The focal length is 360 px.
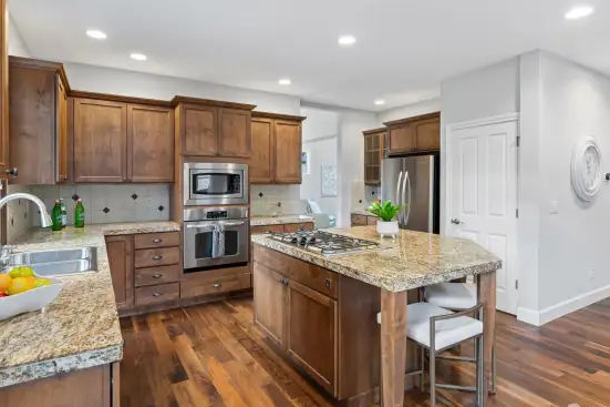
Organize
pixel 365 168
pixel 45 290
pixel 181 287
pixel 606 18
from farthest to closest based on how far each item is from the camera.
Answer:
pixel 365 168 > pixel 181 287 > pixel 606 18 > pixel 45 290

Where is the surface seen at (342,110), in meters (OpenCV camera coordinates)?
(0.65, -1.63, 6.23)

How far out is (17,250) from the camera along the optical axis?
2383mm

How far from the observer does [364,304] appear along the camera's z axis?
2.15m

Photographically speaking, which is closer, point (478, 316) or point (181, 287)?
point (478, 316)

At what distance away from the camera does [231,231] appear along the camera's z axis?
13.5ft

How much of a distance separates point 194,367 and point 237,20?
8.83ft

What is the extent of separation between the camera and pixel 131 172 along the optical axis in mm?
3876

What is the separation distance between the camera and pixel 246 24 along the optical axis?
2889 millimetres

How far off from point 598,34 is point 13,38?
16.2 ft

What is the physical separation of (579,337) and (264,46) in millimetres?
3874

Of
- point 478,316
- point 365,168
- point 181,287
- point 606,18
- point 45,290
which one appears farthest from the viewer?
point 365,168

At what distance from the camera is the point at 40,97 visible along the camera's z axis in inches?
100

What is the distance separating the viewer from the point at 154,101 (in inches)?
156

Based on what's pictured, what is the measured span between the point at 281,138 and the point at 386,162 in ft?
5.10

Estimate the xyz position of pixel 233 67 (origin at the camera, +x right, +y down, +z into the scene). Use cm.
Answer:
(-80, -152, 391)

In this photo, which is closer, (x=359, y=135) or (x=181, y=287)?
(x=181, y=287)

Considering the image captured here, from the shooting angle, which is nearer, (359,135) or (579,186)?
(579,186)

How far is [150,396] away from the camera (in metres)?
2.29

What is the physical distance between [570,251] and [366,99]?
3.26m

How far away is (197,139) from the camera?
3924 mm

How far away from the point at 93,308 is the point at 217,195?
2806 mm

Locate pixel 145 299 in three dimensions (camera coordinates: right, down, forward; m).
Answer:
(-1.67, 1.00, 3.70)
